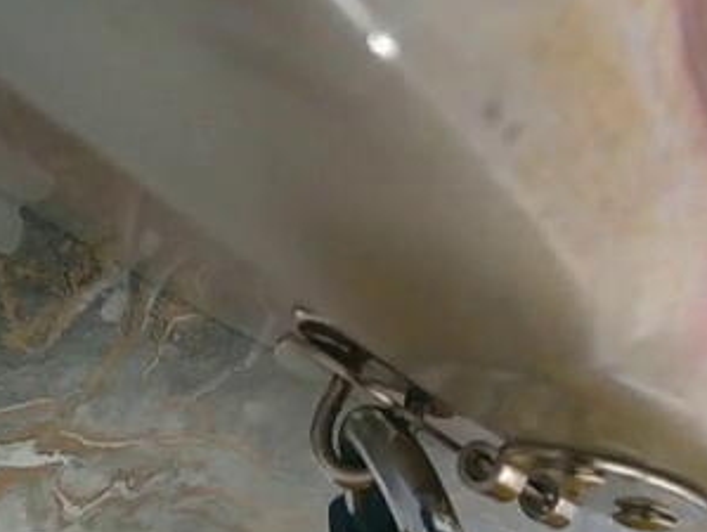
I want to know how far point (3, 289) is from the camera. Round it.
I'd say 4 in.

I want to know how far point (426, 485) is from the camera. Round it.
I'd say 3 in.

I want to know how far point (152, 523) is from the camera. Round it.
I'd say 5 in.

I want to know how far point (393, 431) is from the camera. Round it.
I'd say 3 in.

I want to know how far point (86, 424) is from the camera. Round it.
I'd say 5 in.

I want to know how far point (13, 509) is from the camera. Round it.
I'd say 5 in.

